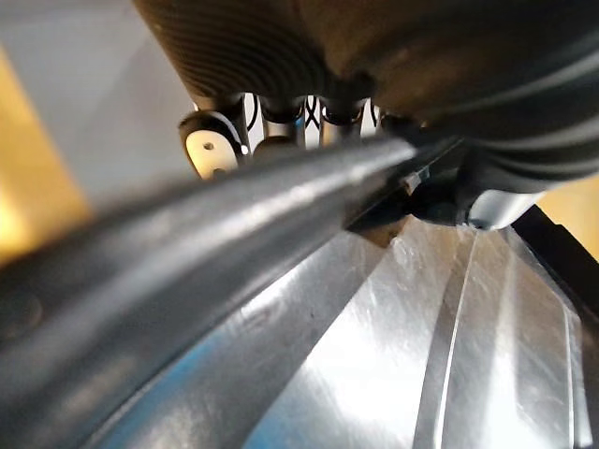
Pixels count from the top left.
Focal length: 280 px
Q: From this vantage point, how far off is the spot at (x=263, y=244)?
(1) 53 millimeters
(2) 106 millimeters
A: 1
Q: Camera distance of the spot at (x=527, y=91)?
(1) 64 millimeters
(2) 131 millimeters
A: 1
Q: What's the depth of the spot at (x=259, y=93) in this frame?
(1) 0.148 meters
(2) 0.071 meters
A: 2
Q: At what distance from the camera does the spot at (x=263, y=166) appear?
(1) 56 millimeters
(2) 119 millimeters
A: 1
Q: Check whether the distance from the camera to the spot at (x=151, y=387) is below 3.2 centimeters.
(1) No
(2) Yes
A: 1
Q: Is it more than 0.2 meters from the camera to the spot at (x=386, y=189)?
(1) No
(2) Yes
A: 1
